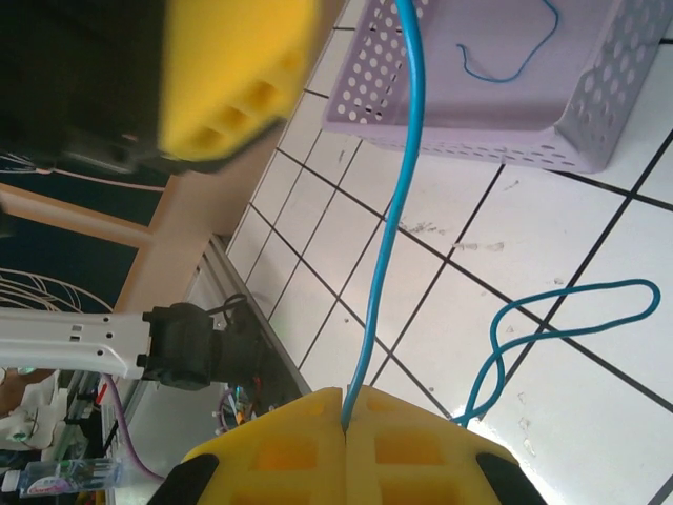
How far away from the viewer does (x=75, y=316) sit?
0.417 m

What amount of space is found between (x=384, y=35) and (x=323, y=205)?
0.203 meters

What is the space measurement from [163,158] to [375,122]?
351 mm

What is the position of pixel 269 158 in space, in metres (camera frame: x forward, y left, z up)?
(0.689, 0.110, 0.163)

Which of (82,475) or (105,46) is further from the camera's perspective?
(82,475)

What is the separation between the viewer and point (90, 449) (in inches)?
48.64

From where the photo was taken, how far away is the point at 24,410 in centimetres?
117.6

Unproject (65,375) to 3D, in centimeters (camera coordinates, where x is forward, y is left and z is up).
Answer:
(121.4, 79.8, -34.9)

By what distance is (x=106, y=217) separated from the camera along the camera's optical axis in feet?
2.216

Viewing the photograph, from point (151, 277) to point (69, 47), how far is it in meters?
0.690

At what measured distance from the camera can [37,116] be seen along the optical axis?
0.118 metres

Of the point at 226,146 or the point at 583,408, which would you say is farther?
the point at 583,408

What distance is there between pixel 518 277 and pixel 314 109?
0.412 m

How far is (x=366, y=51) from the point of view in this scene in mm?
422

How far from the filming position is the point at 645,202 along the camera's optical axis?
0.257m

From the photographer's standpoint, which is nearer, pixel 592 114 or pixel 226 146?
pixel 226 146

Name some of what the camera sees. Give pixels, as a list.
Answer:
- blue cable (394,210)

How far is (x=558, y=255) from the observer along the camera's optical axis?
0.949 ft
